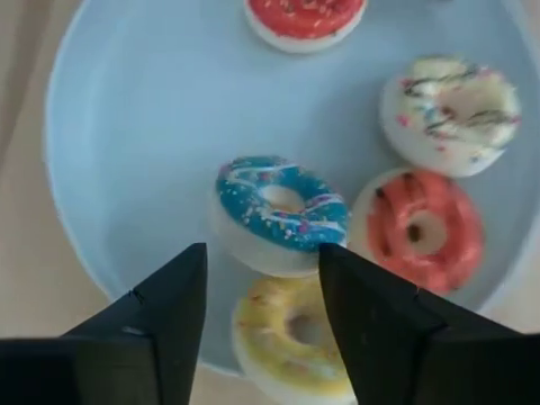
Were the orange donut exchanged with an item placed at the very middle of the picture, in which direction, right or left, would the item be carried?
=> right
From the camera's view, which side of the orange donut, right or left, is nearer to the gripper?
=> left
